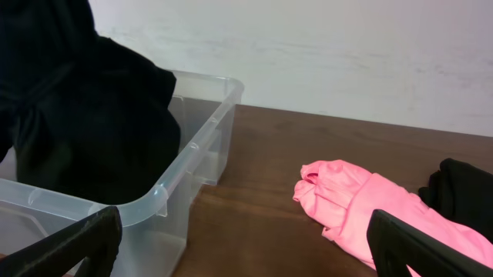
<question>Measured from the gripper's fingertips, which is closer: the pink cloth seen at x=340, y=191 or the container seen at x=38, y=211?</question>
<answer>The container.</answer>
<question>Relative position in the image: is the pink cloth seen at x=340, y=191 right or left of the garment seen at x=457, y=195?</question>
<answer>Left.</answer>
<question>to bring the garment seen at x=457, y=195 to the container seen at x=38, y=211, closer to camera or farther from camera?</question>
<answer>Closer.</answer>
